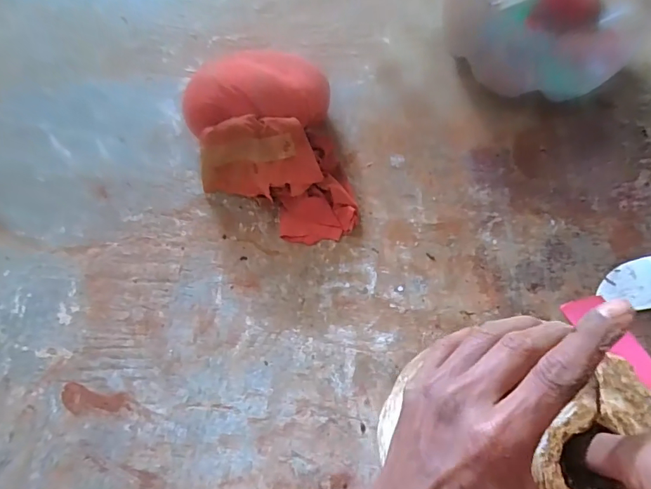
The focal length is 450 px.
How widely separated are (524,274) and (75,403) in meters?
0.513

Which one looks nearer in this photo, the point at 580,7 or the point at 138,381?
the point at 138,381

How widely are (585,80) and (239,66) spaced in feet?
1.305

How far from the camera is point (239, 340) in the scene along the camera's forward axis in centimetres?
49.8

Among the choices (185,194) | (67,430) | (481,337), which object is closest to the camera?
(481,337)

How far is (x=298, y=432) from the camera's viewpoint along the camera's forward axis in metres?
0.462

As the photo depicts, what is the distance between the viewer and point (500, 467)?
212mm

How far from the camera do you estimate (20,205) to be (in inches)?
22.33

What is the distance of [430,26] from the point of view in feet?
2.079

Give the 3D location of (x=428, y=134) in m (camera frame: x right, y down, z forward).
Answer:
(0.132, -0.140, 0.577)

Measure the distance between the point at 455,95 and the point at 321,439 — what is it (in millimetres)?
453

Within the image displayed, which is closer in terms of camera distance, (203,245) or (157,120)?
(203,245)

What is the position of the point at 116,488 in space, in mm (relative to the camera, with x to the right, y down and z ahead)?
(-208, 242, 448)

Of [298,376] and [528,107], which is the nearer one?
[298,376]

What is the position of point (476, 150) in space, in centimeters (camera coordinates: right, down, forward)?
(19.0, -11.8, 56.6)

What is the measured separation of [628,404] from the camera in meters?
0.244

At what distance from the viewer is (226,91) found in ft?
1.637

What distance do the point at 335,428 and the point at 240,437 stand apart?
98 millimetres

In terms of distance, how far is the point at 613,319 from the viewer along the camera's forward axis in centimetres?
20.8

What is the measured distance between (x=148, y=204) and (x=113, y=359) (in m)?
0.189

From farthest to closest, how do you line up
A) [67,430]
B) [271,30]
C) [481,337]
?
[271,30], [67,430], [481,337]

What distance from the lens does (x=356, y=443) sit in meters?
0.456

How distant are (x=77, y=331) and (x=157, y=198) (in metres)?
0.180
